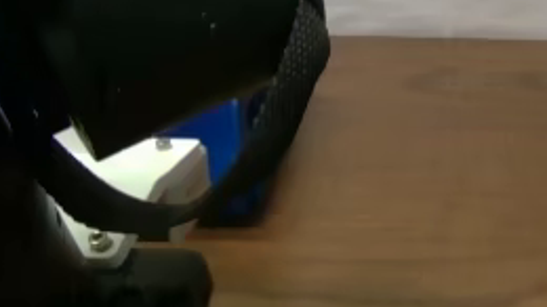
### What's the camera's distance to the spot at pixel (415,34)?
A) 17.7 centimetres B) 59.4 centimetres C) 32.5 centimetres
B

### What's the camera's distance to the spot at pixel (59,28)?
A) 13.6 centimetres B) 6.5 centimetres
A

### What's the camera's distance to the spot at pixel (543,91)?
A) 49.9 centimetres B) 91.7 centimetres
A

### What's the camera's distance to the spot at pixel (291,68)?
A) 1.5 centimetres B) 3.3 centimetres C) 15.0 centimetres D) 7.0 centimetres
C

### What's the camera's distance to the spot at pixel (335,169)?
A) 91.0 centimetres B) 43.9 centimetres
B

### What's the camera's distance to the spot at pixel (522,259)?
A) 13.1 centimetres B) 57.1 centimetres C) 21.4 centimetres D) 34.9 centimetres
D

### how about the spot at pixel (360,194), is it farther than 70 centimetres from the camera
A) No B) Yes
A

